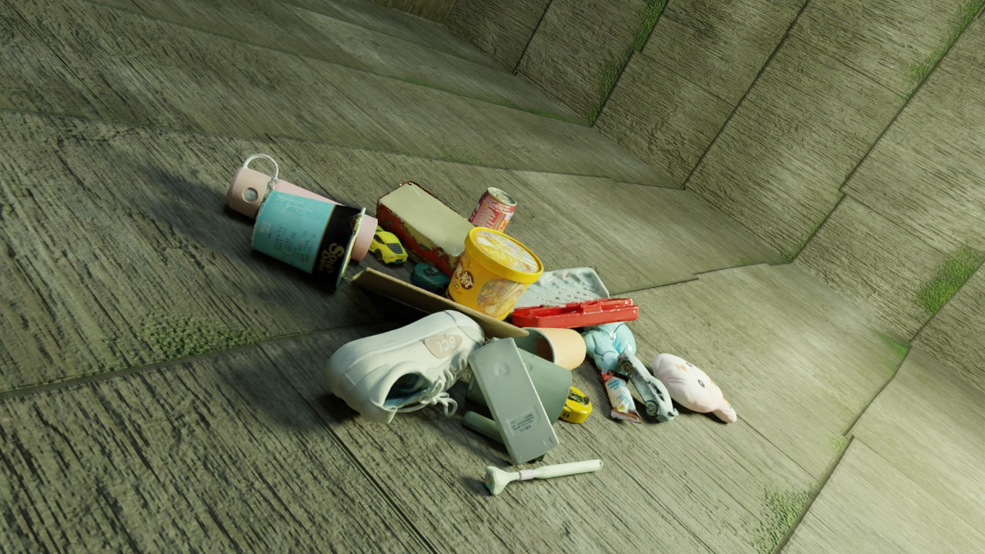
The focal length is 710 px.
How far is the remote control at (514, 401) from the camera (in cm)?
78.6
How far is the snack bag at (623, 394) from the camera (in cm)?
101.3
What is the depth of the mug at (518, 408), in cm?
83.1
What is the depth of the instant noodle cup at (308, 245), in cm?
89.8
